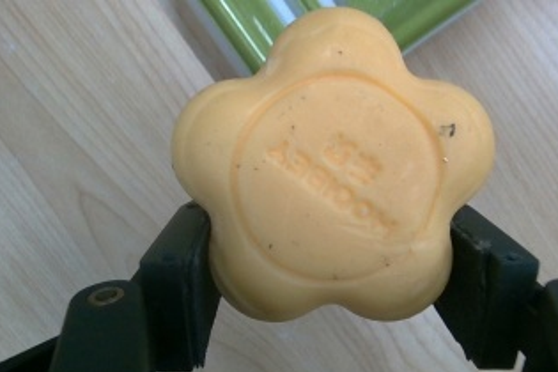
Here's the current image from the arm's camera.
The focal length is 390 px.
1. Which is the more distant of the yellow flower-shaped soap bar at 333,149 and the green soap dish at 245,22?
That's the green soap dish.
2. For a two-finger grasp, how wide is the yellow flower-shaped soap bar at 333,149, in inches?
Just about 2.4 inches.
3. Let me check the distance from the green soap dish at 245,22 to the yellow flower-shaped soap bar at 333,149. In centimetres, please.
I'd say 7.3 centimetres.
